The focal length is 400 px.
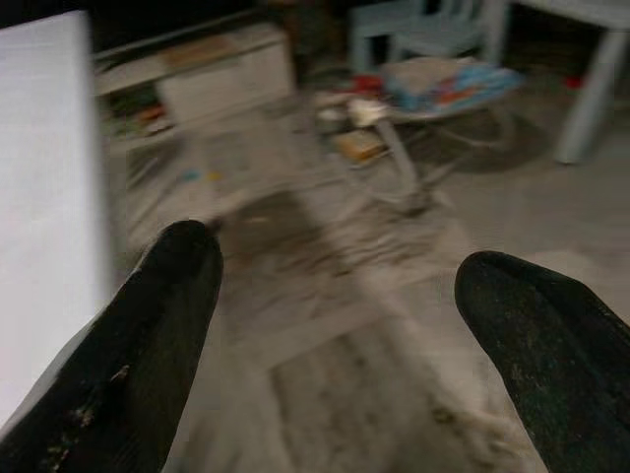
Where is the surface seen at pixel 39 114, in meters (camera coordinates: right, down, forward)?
(-0.276, -0.125, 0.392)

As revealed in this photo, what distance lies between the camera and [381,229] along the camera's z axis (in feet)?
3.961

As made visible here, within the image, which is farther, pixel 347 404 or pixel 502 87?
pixel 502 87

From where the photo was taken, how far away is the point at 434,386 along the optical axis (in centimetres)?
88.1

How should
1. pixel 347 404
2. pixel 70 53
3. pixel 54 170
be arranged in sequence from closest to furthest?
pixel 54 170 → pixel 70 53 → pixel 347 404

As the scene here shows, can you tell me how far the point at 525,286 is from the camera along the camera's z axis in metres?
0.078

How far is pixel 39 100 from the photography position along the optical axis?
0.418 metres

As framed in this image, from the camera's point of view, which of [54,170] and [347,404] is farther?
[347,404]

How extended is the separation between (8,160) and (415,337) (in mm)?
850

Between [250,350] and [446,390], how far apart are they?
466 millimetres

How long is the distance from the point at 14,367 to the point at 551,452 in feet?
0.730

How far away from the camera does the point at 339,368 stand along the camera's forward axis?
92.9 cm

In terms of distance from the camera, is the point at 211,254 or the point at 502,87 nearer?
the point at 211,254

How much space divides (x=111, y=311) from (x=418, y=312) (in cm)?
98.7

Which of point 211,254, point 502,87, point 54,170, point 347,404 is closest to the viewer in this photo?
point 211,254

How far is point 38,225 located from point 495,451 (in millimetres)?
886

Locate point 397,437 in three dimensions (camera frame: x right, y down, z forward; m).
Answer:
(0.167, 0.413, 0.835)

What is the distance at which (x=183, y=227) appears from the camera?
96 mm

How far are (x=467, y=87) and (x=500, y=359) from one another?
1.248 meters

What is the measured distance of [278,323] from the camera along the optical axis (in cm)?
102.6

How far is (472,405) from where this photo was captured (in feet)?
2.799

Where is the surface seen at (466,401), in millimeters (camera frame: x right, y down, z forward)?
(321, 349, 859)

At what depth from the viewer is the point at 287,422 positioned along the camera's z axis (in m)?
0.869
